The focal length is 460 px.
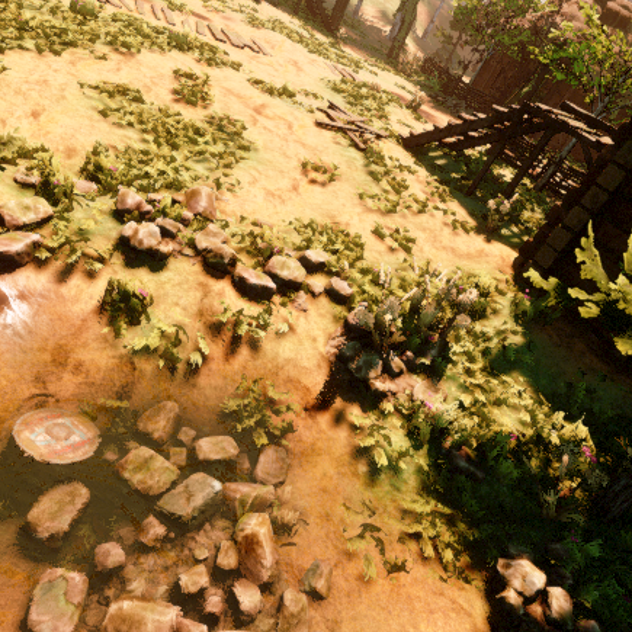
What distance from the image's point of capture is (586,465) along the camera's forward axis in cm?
561

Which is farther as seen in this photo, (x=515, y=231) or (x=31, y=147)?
(x=515, y=231)

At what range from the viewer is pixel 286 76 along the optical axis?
41.5 ft

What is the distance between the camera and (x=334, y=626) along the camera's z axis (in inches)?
172

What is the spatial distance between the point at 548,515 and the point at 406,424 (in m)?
1.77

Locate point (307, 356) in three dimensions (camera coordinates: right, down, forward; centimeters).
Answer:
(-11, 51, 617)

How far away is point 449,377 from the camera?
6350 mm

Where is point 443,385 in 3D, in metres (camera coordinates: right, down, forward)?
(1.68, 0.89, 6.20)

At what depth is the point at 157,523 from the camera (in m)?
4.43

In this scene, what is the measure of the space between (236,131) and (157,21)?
5822 mm

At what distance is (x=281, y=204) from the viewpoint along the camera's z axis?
7.87 meters

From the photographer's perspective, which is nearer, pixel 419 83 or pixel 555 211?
pixel 555 211

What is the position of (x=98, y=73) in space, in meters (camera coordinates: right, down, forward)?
(-4.07, -4.55, 8.34)

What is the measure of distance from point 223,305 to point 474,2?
1927 centimetres

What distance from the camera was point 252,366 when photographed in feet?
19.4

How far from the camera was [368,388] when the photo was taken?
19.3 feet

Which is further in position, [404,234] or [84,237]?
[404,234]

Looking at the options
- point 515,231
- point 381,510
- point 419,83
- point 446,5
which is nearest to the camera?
point 381,510

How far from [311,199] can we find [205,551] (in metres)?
5.83

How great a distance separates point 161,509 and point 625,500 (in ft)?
16.1

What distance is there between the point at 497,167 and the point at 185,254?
35.2 ft

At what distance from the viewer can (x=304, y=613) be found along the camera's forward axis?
430cm

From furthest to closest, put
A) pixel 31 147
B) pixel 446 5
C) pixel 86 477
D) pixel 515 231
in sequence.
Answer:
pixel 446 5 → pixel 515 231 → pixel 31 147 → pixel 86 477
